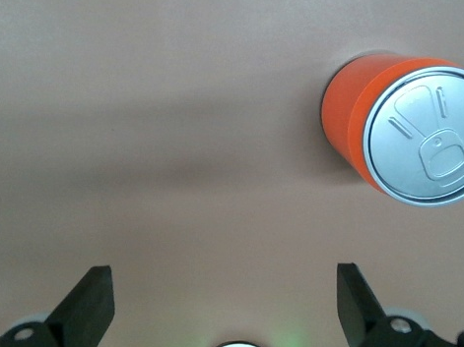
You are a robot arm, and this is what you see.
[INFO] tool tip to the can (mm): 334
